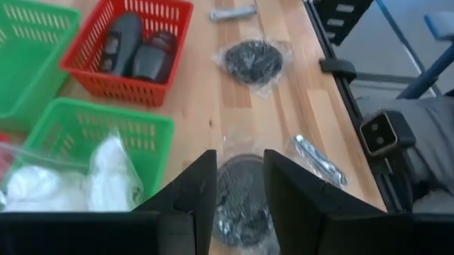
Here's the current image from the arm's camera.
Would pushing the white crinkly packets @ (62, 181) toward the gripper mean moving it leftward in the camera's view?
No.
Suppose the picture is rotated 180 degrees. Which side of the gripper would the short silvery tube @ (318, 159) then be on, right or left?
Left.
If the white crinkly packets @ (62, 181) were pushed to the left in the image, would it end up nearer the photo's centre?
No.
